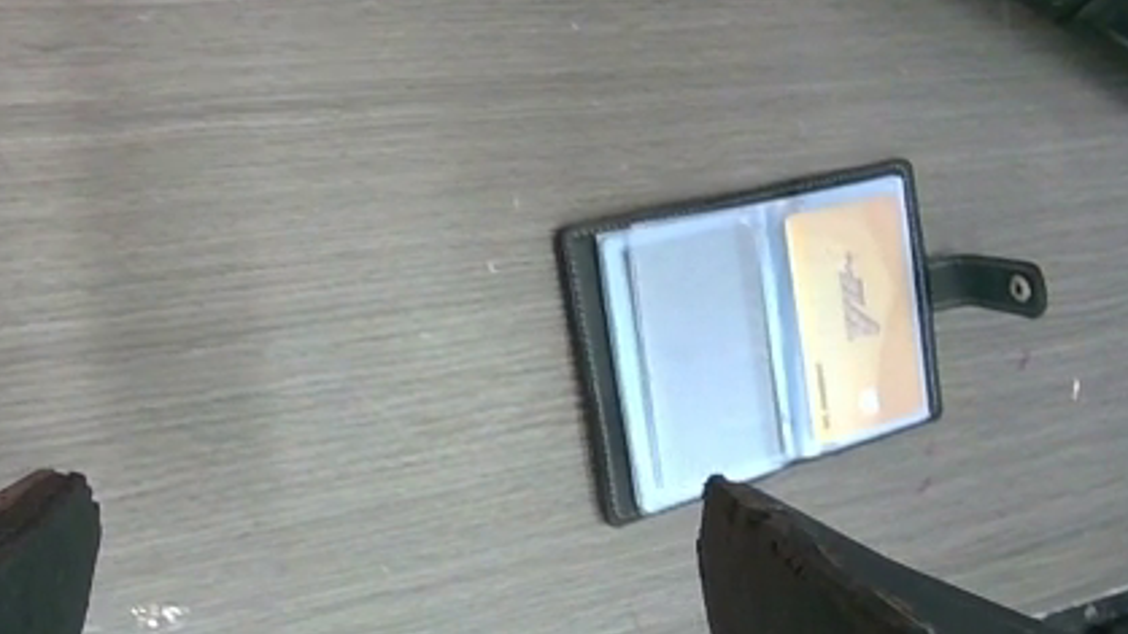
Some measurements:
the golden-yellow credit card at (851, 257) length estimate = 8.7 cm
distance camera to the card holder at (748, 325) = 37.2 cm
estimated depth of the golden-yellow credit card at (851, 257) = 39.0 cm
